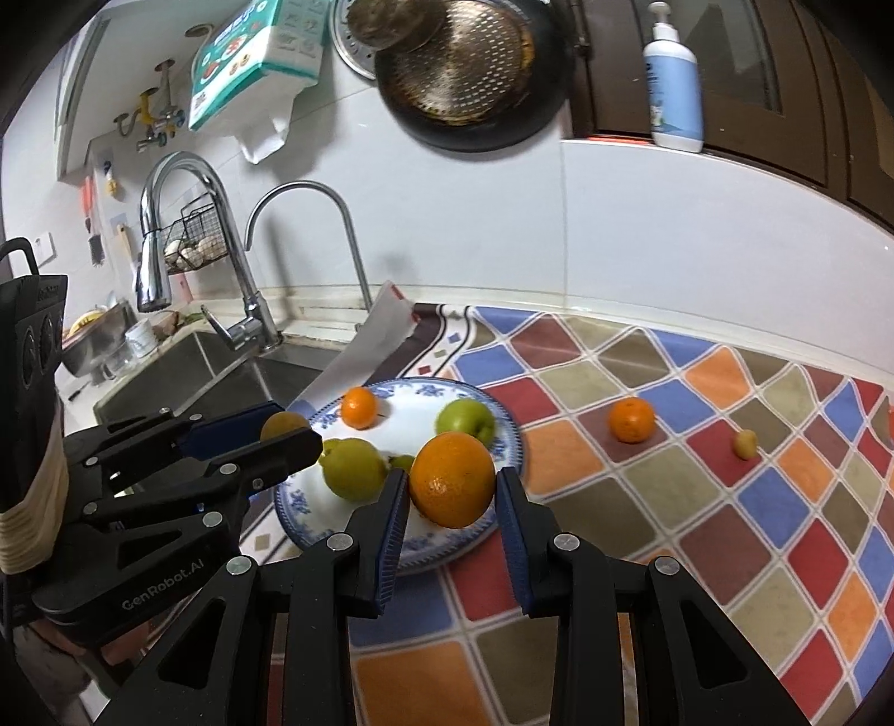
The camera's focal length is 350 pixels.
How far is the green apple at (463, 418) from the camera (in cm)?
27.5
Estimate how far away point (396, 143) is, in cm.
35.4
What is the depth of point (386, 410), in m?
0.346
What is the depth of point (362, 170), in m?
0.395
